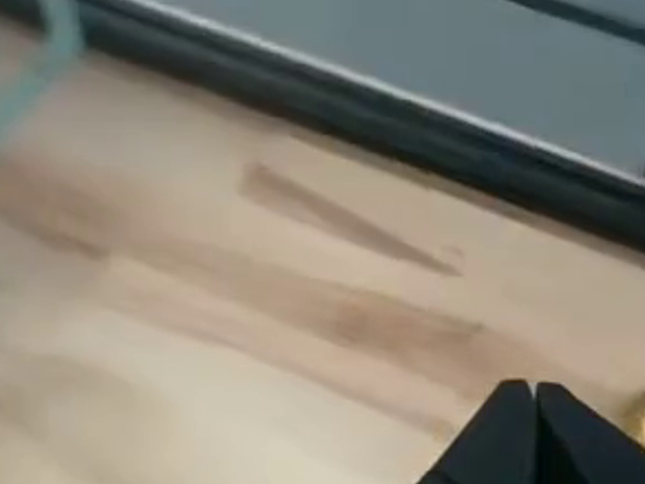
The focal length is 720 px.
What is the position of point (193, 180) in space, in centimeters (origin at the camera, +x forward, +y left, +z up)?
(32.8, 5.3, 2.6)

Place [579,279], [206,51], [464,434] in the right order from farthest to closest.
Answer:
1. [206,51]
2. [579,279]
3. [464,434]

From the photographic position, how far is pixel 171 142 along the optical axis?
0.342 m

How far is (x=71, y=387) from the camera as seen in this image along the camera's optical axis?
0.887 feet

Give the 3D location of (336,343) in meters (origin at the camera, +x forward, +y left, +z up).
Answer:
(0.276, -0.006, -0.039)

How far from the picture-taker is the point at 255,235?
30.9cm

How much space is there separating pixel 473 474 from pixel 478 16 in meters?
1.728

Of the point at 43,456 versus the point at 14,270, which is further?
the point at 14,270

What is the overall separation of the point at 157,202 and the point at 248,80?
0.234 feet

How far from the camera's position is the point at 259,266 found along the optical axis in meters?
0.299

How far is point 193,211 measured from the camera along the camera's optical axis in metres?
0.318

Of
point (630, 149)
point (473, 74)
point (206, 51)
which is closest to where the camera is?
point (206, 51)

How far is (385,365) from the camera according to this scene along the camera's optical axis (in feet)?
0.885

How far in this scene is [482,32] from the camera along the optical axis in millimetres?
1634

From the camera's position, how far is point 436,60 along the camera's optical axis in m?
1.568

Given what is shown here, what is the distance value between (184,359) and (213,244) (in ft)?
0.174

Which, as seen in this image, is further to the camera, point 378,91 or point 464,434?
point 378,91

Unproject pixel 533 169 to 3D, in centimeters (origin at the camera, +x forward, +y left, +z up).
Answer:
(30.3, -9.2, 3.2)

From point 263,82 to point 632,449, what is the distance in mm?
291

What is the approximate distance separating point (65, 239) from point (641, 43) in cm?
168.1

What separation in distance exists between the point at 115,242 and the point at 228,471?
110 millimetres

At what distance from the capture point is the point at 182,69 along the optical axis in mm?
361

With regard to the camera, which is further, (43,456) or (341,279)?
(341,279)
